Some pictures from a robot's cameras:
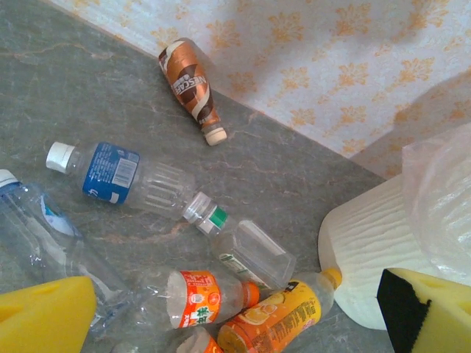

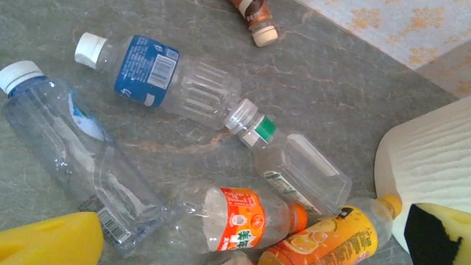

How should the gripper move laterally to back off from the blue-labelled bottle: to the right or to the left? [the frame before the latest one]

right

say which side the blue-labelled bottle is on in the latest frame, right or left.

left

